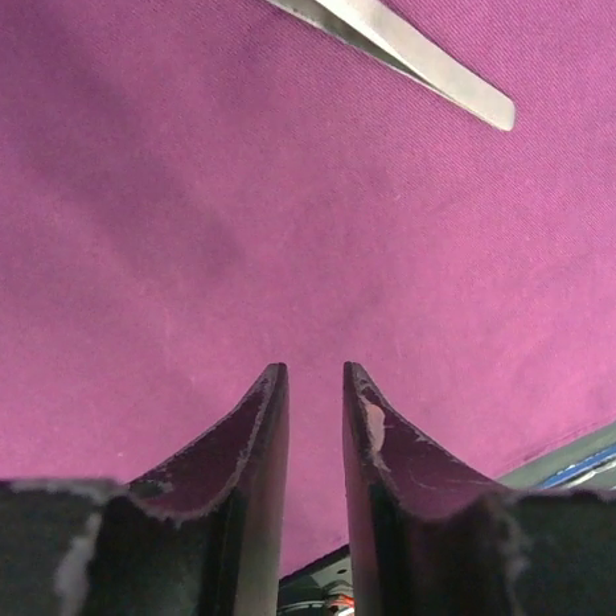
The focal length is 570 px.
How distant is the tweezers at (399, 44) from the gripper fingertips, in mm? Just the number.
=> 85
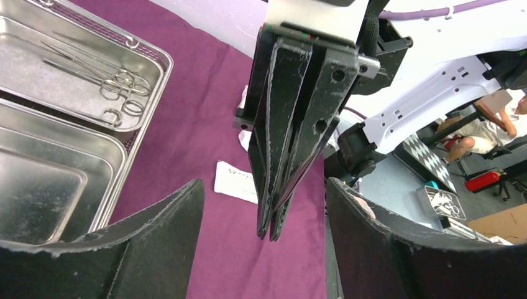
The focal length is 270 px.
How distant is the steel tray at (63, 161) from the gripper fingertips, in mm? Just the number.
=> 297
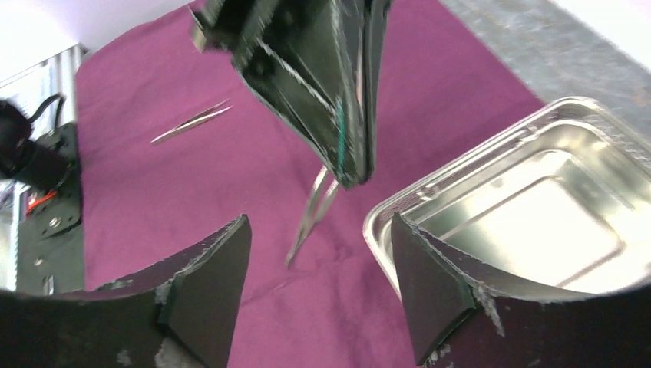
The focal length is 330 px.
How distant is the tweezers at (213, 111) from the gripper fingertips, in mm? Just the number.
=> 402
